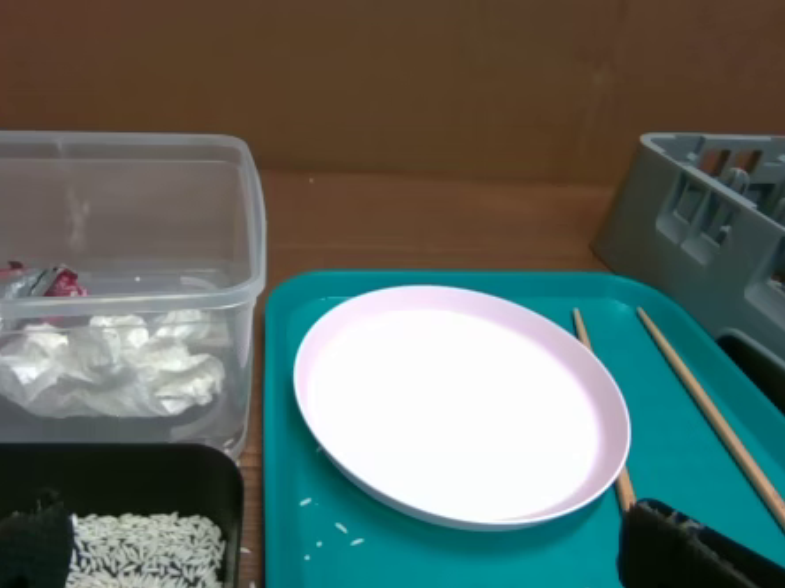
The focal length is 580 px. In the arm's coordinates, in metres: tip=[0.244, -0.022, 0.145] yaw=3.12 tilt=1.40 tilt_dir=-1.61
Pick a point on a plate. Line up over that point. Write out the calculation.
Plate: at (462, 405)
Going straight down, the gripper lands: below the picture
Error right in the picture ≈ 0.082 m
Error up in the picture ≈ 0.183 m
Picture right, in the arm's axes = (cos(yaw), sin(yaw)) = (cos(3.12), sin(3.12)) = (-1.000, 0.022)
Picture up, in the arm's axes = (-sin(yaw), cos(yaw)) = (-0.022, -1.000)
Move = error right · picture right + error up · picture up = 0.082 · (-1.000, 0.022) + 0.183 · (-0.022, -1.000) = (-0.086, -0.181) m
New position = tip + move = (0.244, -0.022) + (-0.086, -0.181) = (0.158, -0.203) m
Length of the move = √((-0.086)² + (-0.181)²) = 0.200 m
Lined up to begin with (within 0.02 m)? 0.200 ≥ 0.02, so no
